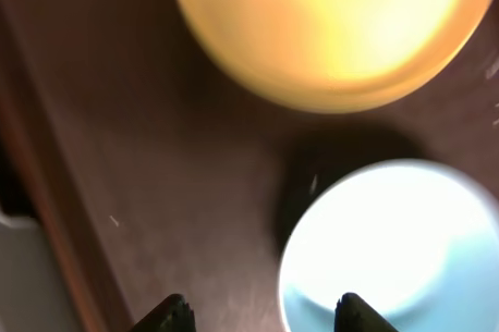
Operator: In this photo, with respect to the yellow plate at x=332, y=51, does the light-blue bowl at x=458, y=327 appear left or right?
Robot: Right
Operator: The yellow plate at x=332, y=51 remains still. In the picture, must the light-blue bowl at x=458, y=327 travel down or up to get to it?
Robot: Up
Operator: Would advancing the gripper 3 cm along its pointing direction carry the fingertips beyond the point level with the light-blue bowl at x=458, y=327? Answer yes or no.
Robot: No
